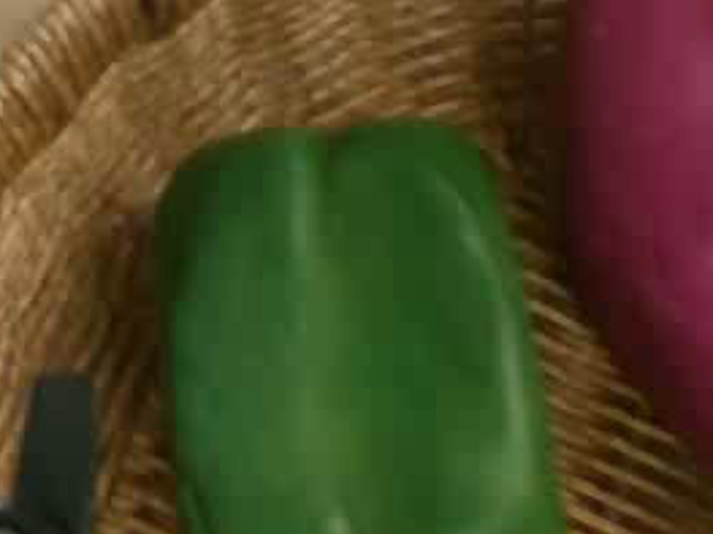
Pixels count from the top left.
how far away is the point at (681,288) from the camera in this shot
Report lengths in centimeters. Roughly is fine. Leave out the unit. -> 29
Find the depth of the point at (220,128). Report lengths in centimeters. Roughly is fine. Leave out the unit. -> 31
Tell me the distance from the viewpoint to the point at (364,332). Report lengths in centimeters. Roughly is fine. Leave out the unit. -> 26
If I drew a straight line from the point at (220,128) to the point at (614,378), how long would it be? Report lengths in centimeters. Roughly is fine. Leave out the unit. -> 9
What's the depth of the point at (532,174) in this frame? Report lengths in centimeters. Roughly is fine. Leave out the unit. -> 32
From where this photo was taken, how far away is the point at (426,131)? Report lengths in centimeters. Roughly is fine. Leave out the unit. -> 27
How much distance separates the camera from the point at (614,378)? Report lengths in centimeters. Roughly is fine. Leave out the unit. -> 33
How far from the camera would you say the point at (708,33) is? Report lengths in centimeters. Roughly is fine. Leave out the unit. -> 29
